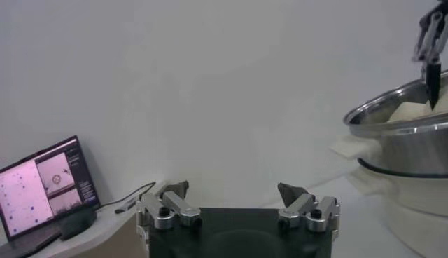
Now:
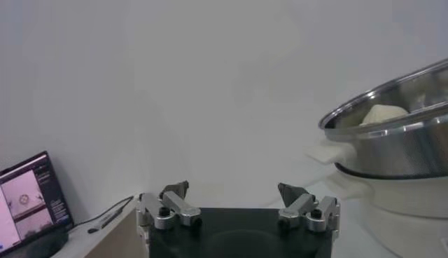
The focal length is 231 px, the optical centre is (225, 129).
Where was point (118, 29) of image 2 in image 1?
[146, 20]
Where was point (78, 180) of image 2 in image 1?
[104, 164]
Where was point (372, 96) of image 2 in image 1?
[400, 93]
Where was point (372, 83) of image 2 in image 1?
[401, 79]
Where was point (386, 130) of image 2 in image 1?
[415, 128]
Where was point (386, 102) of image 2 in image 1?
[415, 99]
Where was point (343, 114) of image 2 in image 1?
[369, 110]
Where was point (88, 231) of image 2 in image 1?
[115, 211]
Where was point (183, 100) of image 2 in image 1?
[205, 91]
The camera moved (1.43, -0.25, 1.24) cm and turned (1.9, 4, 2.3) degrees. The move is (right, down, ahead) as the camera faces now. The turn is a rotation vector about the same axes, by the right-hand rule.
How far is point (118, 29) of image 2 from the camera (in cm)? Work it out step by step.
In image 1: (146, 20)
Lens distortion: small
With the camera's turn undone = (146, 20) rotated by (-1.9, -4, -2.3) degrees = (125, 30)
Parallax in x = 125 - 118 = 7 px, too small to triangulate
Estimated depth ≈ 69.7 cm
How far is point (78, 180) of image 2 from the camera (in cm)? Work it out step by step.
In image 1: (104, 164)
Lens distortion: small
With the camera's turn undone = (104, 164) rotated by (-1.9, -4, -2.3) degrees = (84, 179)
Parallax in x = 84 - 78 = 6 px, too small to triangulate
Estimated depth ≈ 74.5 cm
